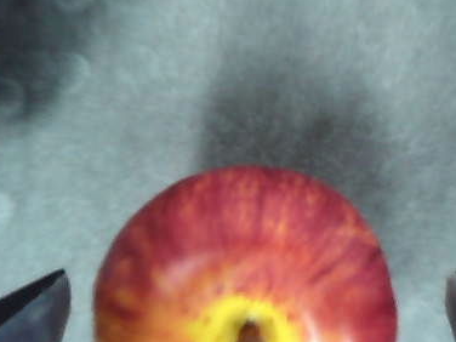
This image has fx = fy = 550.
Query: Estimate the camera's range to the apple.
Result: 11.4 cm
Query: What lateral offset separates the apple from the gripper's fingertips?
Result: left: 0.4 cm
